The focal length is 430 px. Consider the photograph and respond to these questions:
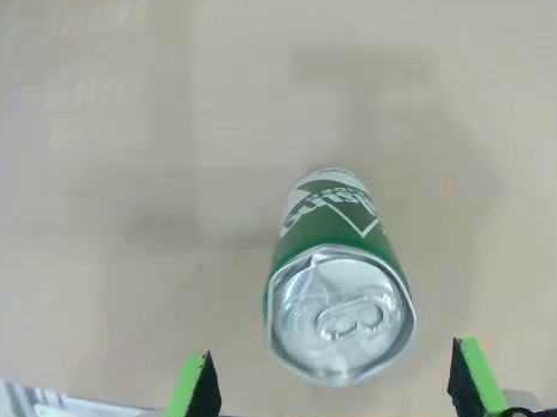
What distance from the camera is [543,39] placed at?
221 millimetres

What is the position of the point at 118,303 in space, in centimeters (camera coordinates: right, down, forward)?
(-11.9, 6.8, 29.7)

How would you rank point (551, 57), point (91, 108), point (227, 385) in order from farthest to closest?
point (227, 385), point (91, 108), point (551, 57)

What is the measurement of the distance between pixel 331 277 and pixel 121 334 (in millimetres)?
231

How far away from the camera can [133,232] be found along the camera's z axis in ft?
0.925

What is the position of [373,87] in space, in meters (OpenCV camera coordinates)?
(0.055, -0.072, 0.243)

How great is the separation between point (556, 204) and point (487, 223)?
53 mm

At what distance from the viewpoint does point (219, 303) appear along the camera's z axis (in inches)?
11.29

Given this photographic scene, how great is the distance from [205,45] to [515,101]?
0.194m

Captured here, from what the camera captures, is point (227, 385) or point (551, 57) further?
point (227, 385)

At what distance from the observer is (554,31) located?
21.9 cm

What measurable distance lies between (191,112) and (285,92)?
0.059 meters

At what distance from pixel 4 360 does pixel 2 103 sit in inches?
9.13

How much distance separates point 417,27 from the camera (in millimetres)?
232

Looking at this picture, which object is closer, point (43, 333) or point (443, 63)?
point (443, 63)

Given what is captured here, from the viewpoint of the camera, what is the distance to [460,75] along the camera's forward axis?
235 mm

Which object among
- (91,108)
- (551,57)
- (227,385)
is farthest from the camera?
(227,385)

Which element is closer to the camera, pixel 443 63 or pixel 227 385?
pixel 443 63

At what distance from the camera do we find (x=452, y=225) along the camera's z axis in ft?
0.840

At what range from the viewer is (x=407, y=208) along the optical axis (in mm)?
257

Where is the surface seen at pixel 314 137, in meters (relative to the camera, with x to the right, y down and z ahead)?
(0.021, -0.043, 0.254)

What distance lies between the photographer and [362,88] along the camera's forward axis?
9.62 inches

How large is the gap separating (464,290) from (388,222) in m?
0.072
